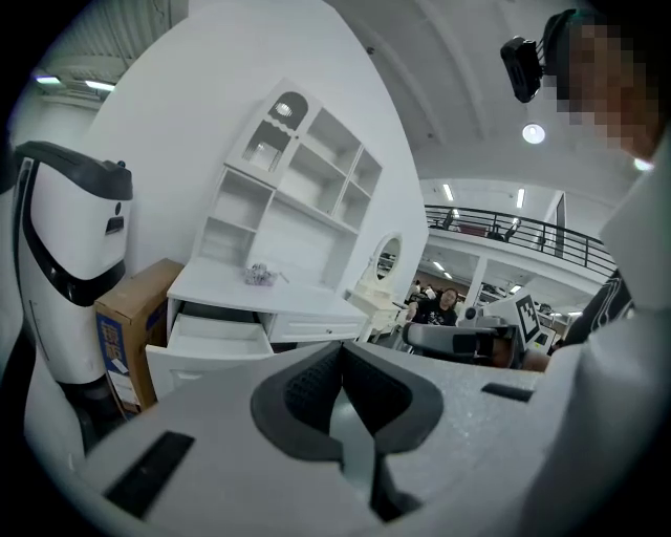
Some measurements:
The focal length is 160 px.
What's the as-the-crow-flies distance from the spot at <404, 177> to the spot at <419, 165>?
A) 3.64 m
B) 7.06 m
A)
Which one is more in the foreground, the spot at <251, 341> or the spot at <430, 231>?
A) the spot at <251, 341>
B) the spot at <430, 231>
A)
Camera distance of the spot at <455, 203>?
A) 1.16 m
B) 1.77 m
C) 4.13 m
D) 2.71 m
C)
what depth is the spot at <419, 165> at
A) 6.99 m
B) 4.20 m
C) 11.62 m
B)
Estimate the camera's range to the spot at <437, 346>.
A) 0.05 m
B) 0.03 m
C) 0.08 m
D) 0.14 m
D)
